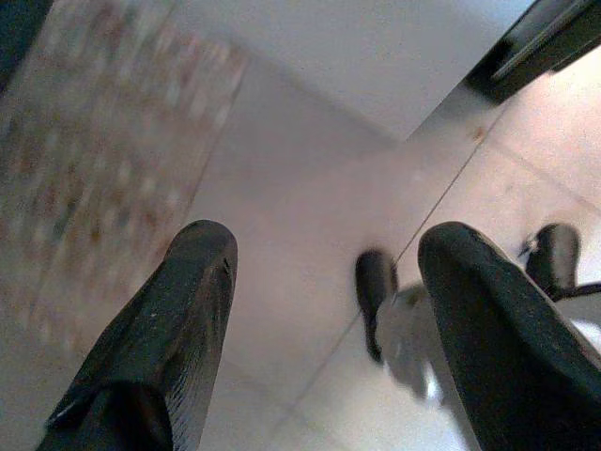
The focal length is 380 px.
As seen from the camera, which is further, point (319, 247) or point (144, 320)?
point (319, 247)

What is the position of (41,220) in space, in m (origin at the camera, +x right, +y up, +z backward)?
(-0.492, 0.015, -0.699)

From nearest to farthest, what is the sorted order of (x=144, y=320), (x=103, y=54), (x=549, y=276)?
(x=144, y=320) → (x=549, y=276) → (x=103, y=54)

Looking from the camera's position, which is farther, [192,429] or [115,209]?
[115,209]

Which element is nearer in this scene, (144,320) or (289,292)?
(144,320)

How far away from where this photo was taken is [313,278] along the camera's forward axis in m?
0.654

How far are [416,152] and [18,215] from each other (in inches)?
28.80

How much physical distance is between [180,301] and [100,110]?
74.8 cm

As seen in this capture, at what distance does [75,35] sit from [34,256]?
0.415m

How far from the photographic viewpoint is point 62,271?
697 mm

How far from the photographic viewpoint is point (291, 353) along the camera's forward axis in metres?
0.662

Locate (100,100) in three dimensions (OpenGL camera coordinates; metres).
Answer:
(-0.376, 0.232, -0.685)

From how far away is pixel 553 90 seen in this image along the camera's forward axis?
0.616 metres

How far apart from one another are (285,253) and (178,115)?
1.009ft

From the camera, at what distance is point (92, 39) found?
0.684m

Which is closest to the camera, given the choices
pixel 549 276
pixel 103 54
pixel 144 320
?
pixel 144 320

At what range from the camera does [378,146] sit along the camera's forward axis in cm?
63.5

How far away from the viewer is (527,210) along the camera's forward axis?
62.5 centimetres

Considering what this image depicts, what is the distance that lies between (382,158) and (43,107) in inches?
24.77

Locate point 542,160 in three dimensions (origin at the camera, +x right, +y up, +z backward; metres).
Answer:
(0.384, 0.111, -0.620)

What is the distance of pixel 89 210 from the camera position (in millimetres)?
689

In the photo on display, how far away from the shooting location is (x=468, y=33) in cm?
28.8

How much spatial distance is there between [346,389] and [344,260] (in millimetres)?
223
